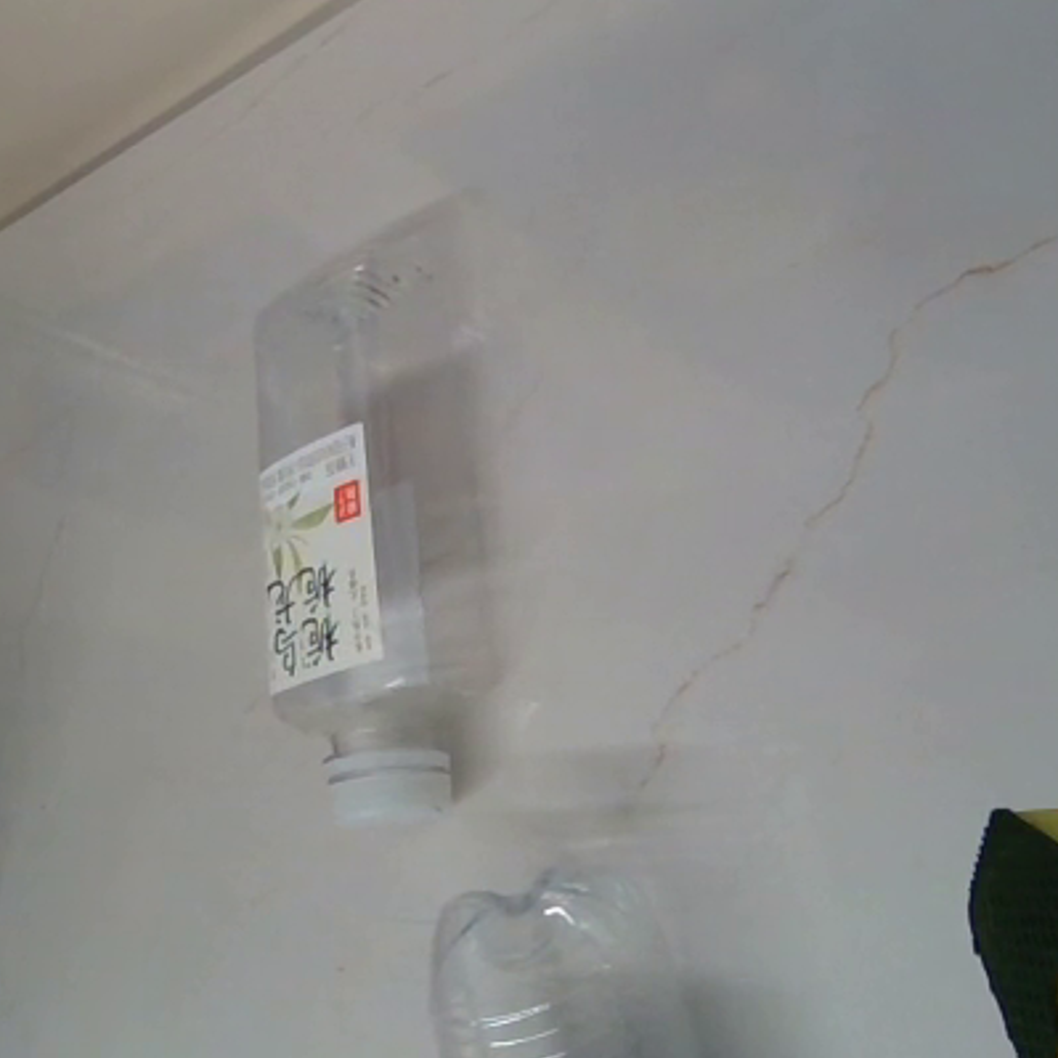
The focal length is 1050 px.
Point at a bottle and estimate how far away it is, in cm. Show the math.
Position in the image: (558, 1008)
Opposite edges: (433, 999), (680, 999)
Size in the image = 680 - 433 = 247 px
Real size ~ 6.6 cm
Distance from the camera = focal length * real size / size in the image = 1050 * 6.6 / 247 = 28.1 cm
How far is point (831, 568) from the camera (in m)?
0.285
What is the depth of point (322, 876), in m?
0.374
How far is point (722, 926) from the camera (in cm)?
28.0
